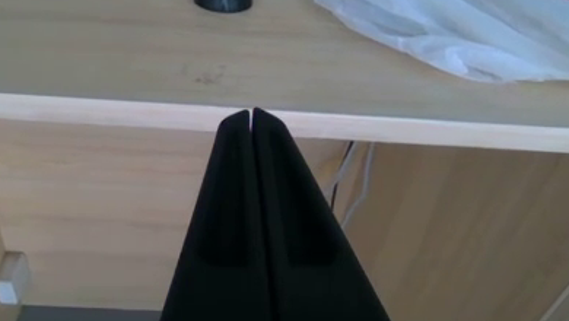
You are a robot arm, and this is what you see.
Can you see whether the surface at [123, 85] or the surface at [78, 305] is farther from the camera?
the surface at [78, 305]
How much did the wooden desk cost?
Can't tell from the photo.
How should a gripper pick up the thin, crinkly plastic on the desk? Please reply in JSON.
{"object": "thin crinkly plastic", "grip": "pinch a raised fold between the fingertips", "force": "gentle", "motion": "lift slowly", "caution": "avoid tearing or snagging it"}
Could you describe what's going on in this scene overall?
A black two-fingered gripper with its tips together points towards a light wooden surface. Some translucent whitish plastic lies on top at the right, and the base of a dark object shows at the top edge. Below the pale front edge there are wood-look panels and a couple of hanging cables.
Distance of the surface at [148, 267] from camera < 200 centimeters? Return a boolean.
true
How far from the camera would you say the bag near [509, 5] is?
32.4 centimeters
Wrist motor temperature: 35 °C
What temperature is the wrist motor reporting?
The wrist motor is reporting 35 °C.
